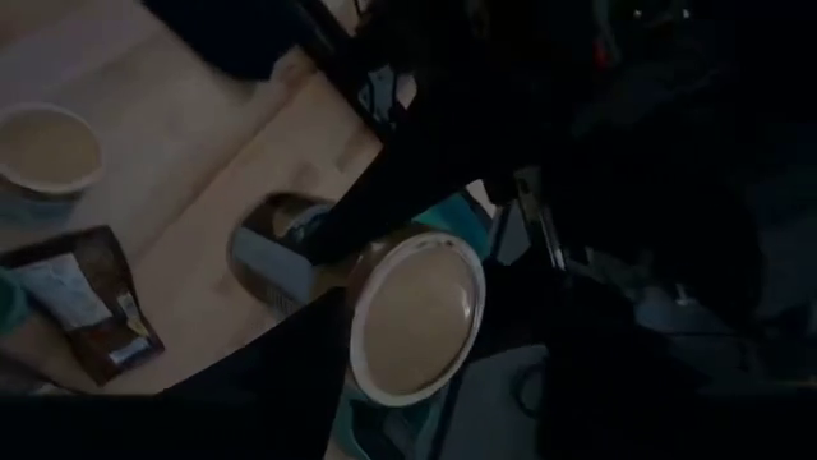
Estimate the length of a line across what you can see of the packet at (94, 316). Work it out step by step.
Real size ≈ 12.2 cm
Opposite edges: (51, 239), (124, 370)
Apparent size = √((124 − 51)² + (370 − 239)²) = 150 px
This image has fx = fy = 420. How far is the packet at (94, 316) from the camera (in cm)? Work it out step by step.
Distance from the camera = focal length × real size ÷ apparent size = 420 × 12.2 ÷ 150 = 34.2 cm
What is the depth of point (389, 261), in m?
0.120
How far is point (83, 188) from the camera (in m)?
0.267
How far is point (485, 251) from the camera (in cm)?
69.4
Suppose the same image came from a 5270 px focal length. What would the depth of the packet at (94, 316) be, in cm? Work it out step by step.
Distance from the camera = focal length × real size ÷ apparent size = 5270 × 12.2 ÷ 150 = 428.6 cm
